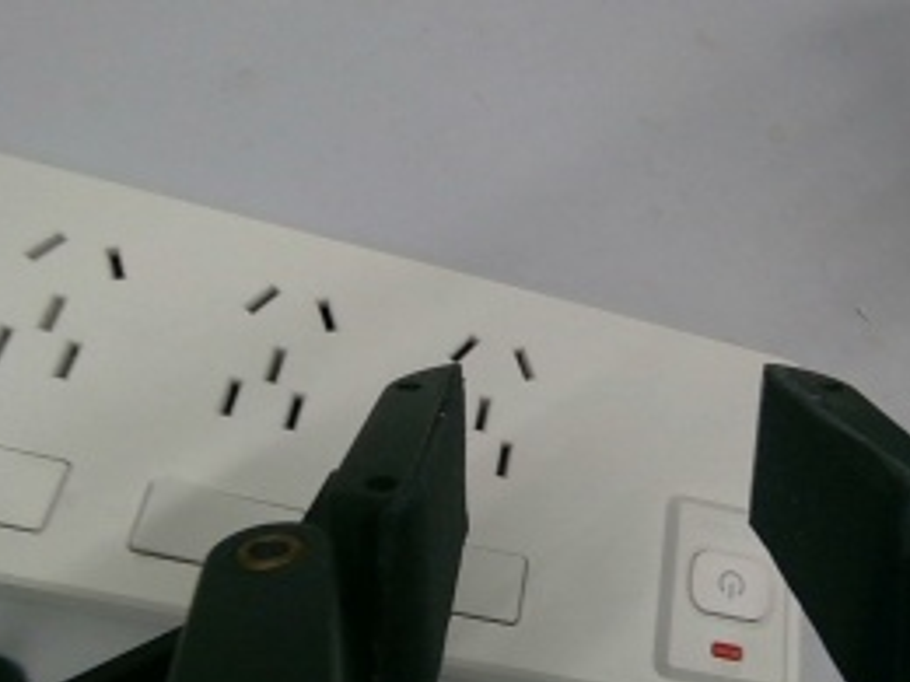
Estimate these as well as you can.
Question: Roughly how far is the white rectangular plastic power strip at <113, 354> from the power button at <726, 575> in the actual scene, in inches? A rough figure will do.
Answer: 5

